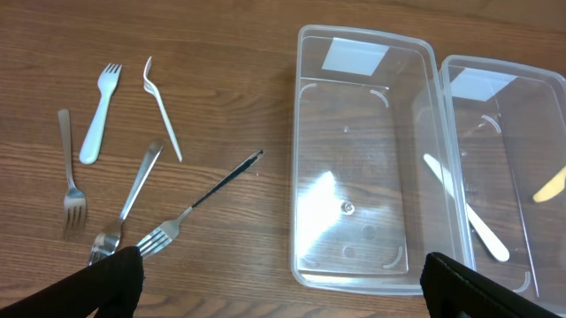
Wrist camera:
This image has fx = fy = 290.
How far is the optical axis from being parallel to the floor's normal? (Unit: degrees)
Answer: about 22 degrees
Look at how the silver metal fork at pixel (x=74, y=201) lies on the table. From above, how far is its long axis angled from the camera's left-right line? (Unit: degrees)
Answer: about 74 degrees
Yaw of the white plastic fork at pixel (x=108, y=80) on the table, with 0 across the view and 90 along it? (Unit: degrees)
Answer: about 89 degrees
